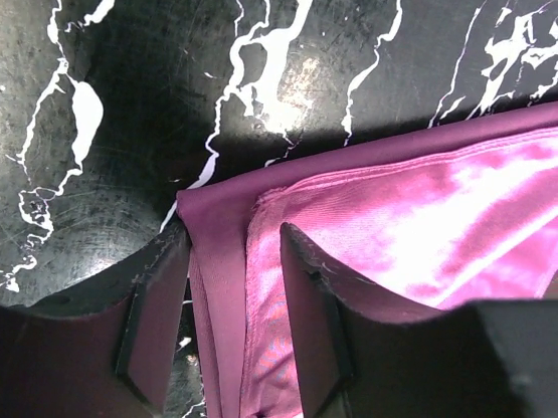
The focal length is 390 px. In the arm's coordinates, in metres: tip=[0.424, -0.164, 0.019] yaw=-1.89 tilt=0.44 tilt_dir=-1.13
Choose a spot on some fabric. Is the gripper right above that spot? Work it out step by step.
Fabric: pixel (375, 201)
Spot straight below the gripper: (232, 230)
Gap right in the picture ≈ 0.061 m
Gap up in the picture ≈ 0.003 m
Picture right, in the arm's axes = (cos(yaw), sin(yaw)) = (cos(-1.89), sin(-1.89)) = (-0.314, -0.949)
Picture up, in the arm's axes = (-sin(yaw), cos(yaw)) = (0.949, -0.314)
Move = gap right × picture right + gap up × picture up = 0.061 × (-0.314, -0.949) + 0.003 × (0.949, -0.314) = (-0.016, -0.059) m
New position = tip + move = (0.424, -0.164) + (-0.016, -0.059) = (0.408, -0.223) m
Distance to move = √((-0.016)² + (-0.059)²) = 0.061 m
Lined up (within 0.02 m)? 0.061 ≥ 0.02, so no
